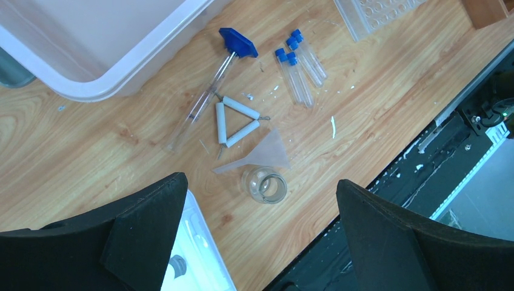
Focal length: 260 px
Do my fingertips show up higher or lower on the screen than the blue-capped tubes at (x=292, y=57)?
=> Lower.
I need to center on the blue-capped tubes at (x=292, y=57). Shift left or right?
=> Right.
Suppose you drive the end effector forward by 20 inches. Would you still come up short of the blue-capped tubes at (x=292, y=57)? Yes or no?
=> No.
